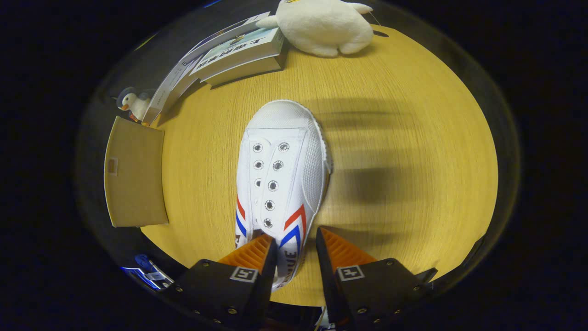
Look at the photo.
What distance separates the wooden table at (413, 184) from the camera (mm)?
137 millimeters
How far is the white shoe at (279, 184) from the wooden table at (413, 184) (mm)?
148 millimeters
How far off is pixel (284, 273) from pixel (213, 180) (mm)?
179 millimeters
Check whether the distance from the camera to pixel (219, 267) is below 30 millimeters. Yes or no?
No
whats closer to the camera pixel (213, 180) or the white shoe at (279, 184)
The white shoe at (279, 184)
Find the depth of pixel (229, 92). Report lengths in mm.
219 millimeters
